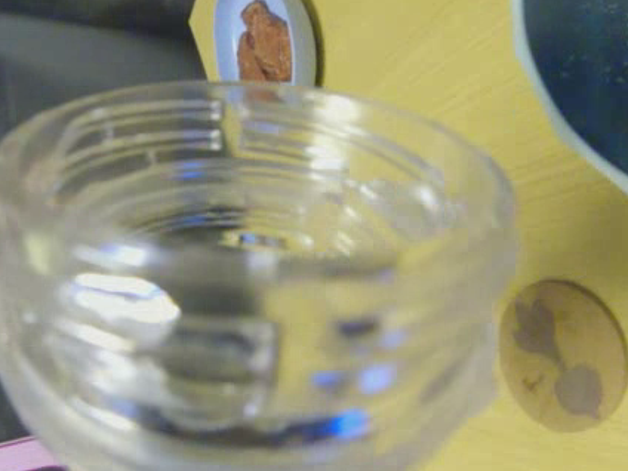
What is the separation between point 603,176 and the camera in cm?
17.7

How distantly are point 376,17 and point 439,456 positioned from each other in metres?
0.336

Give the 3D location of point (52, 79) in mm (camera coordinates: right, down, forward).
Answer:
(-405, -312, 676)

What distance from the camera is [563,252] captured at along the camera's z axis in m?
0.205

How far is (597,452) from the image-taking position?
0.184m

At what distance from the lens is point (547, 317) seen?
21.7cm

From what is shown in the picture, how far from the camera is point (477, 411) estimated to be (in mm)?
259

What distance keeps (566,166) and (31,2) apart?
89.5cm

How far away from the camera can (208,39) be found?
1.830 ft

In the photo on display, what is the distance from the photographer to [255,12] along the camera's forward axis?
1.251 feet

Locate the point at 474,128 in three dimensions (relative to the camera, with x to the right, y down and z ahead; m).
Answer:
(0.084, -0.065, 0.239)

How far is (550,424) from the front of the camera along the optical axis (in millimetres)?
214

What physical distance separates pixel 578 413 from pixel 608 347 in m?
0.044

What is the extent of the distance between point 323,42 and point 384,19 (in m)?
0.075

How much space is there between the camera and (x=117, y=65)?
710mm

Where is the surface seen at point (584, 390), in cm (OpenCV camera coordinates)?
(13.3, 7.6, 19.5)
